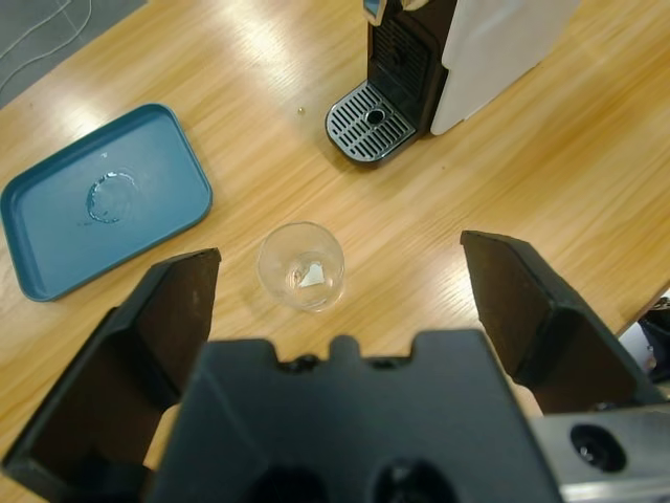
> Which is closer: the point at x=271, y=319, the point at x=497, y=250?
point at x=497, y=250
> Which is closer: the point at x=429, y=72, the point at x=146, y=74?
point at x=429, y=72
> Which is closer: the point at x=120, y=454, the point at x=294, y=85?
point at x=120, y=454
> What's the camera's distance to the point at x=7, y=417 in centimetres? Roughly is fine. Just the number.
32
> Between the point at x=497, y=250 and the point at x=429, y=72, what's the distance in centimetres? Roughly is fine. Just the number.
23
> I want to know how far the point at x=7, y=417 is from the point at x=120, y=454. (Unit: centimetres) Roughly is fine. Just the number.
42
